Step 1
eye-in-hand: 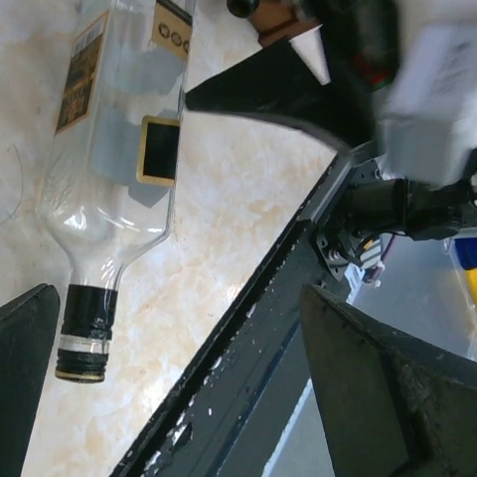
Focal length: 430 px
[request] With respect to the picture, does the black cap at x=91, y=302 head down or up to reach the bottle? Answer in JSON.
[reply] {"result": "up"}
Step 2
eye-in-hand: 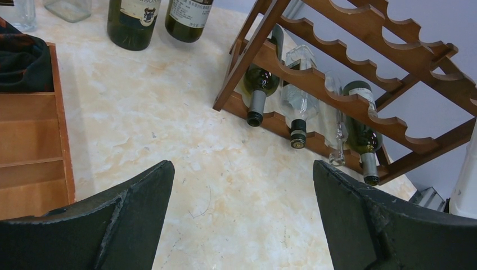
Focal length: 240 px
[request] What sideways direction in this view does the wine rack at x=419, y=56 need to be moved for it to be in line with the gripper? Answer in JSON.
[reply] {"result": "left"}
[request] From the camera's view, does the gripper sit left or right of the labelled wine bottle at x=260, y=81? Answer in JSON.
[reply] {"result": "left"}
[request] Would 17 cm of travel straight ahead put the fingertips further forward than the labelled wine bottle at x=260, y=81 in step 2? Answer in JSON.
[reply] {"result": false}
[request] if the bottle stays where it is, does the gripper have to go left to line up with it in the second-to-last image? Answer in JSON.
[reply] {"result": true}
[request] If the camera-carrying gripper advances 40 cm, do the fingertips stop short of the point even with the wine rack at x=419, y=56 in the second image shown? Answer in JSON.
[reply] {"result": false}
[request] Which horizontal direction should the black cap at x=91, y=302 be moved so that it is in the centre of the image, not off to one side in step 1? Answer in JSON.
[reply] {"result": "right"}
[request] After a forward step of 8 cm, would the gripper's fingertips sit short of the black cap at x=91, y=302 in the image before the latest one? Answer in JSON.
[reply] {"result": false}
